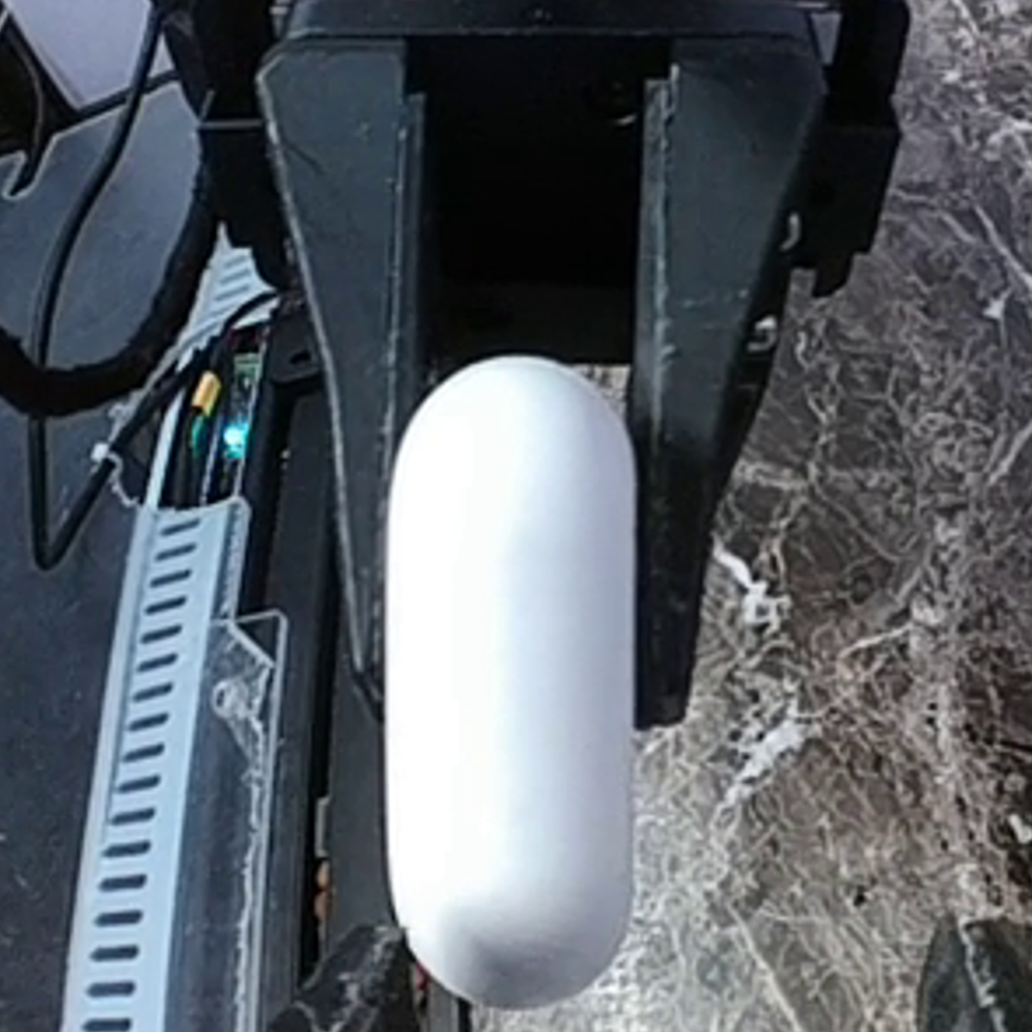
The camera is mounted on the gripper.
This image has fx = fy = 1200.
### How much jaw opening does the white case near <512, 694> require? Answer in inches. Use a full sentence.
For the white case near <512, 694>, the width is 0.9 in.

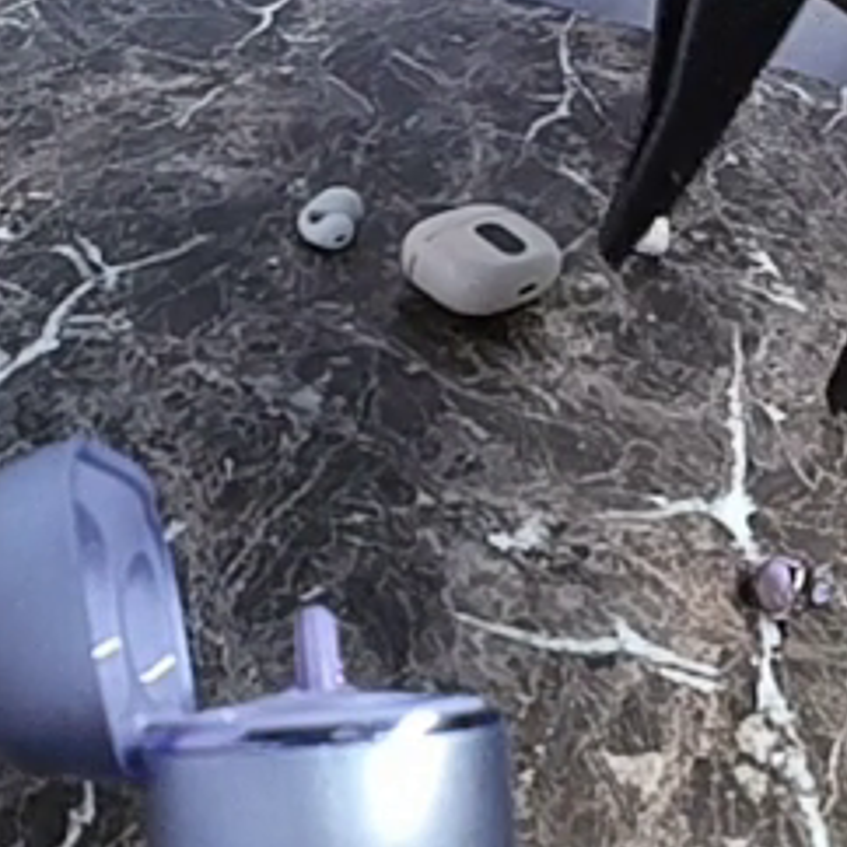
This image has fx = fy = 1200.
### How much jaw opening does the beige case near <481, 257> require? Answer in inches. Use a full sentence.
For the beige case near <481, 257>, the width is 2.2 in.

